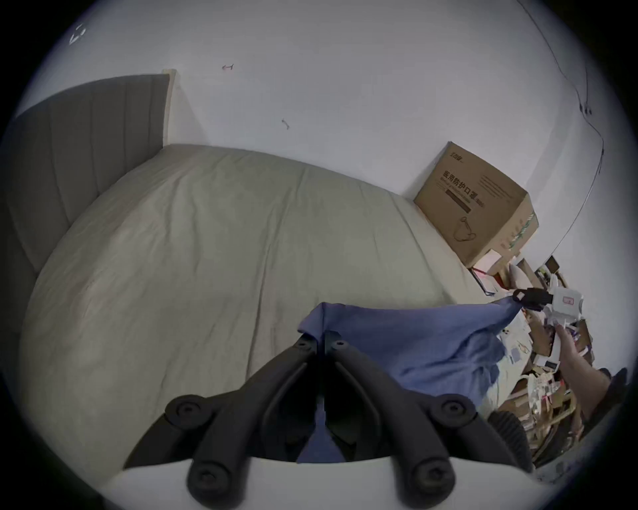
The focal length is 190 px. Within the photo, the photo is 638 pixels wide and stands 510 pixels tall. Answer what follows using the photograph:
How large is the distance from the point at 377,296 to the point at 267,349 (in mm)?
253

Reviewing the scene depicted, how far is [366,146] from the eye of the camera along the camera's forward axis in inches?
34.11

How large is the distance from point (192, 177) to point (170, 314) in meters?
0.452

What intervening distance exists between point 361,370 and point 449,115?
1.314m

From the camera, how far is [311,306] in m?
0.317

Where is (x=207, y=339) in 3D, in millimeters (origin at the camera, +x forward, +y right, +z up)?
(215, -154, -116)

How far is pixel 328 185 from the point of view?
2.432 ft

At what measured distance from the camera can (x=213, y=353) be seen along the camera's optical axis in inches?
8.10

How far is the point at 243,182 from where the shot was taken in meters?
0.537

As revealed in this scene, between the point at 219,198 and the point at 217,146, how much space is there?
528 mm

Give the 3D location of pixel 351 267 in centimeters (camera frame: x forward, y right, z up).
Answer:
(42.8, 7.4, -2.6)

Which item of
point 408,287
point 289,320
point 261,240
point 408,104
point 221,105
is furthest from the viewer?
point 408,104

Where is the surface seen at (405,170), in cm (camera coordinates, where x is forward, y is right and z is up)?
(99.3, 52.2, 52.0)

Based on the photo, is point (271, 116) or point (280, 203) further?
point (271, 116)

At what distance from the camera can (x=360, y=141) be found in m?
0.843

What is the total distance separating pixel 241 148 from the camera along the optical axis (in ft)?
2.532

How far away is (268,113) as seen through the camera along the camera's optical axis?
2.216ft

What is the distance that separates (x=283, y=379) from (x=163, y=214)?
457 millimetres

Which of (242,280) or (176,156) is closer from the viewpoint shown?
(242,280)

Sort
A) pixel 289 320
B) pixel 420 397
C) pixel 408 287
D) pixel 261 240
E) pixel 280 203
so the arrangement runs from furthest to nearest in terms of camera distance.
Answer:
pixel 280 203 > pixel 408 287 > pixel 261 240 > pixel 289 320 > pixel 420 397

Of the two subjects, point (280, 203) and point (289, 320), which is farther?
point (280, 203)

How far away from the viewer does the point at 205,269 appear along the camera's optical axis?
0.289 meters

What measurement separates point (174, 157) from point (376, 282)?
84.0 cm
